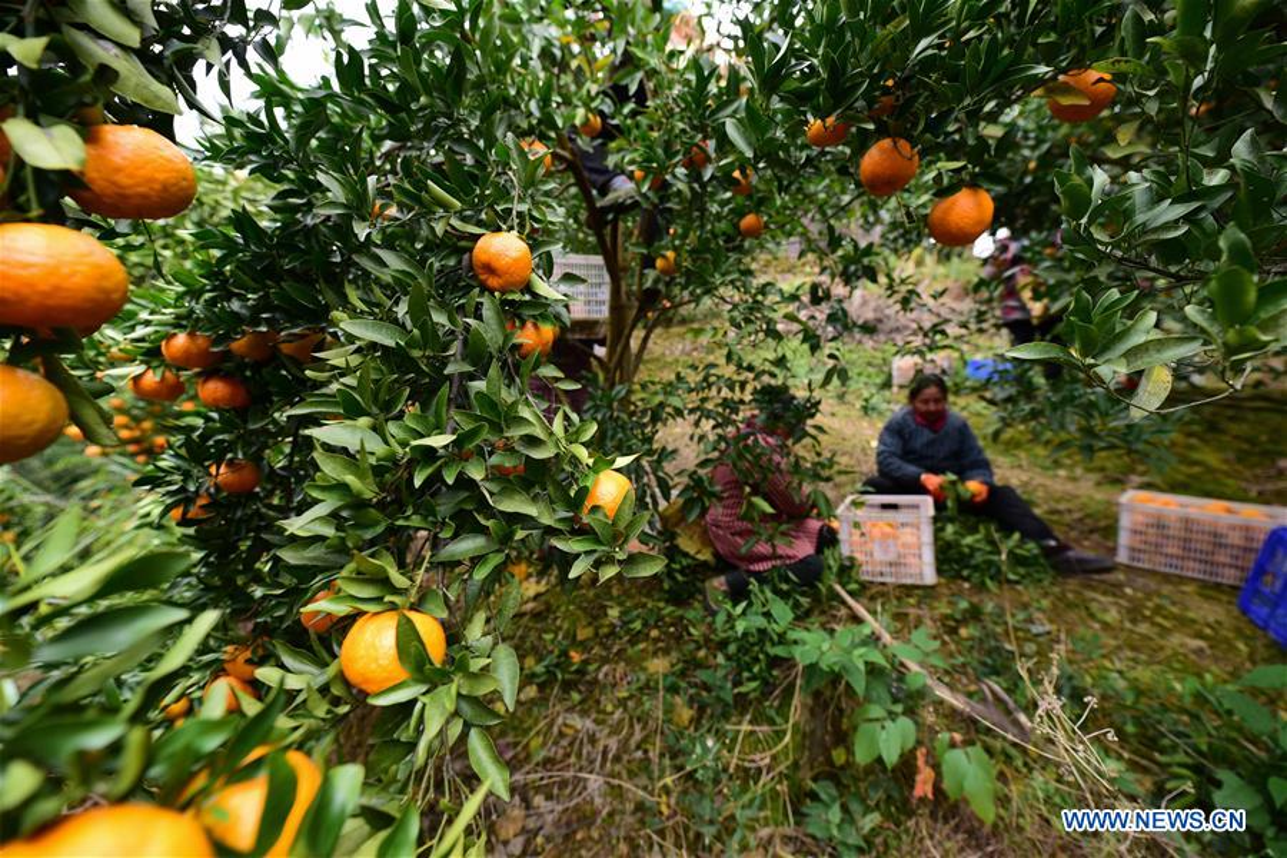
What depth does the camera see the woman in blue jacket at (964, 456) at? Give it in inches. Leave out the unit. 112.9
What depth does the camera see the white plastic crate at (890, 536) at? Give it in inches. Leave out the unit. 92.4
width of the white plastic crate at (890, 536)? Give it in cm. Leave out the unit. 39.0
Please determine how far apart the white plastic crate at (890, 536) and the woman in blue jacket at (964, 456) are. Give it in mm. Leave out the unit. 810
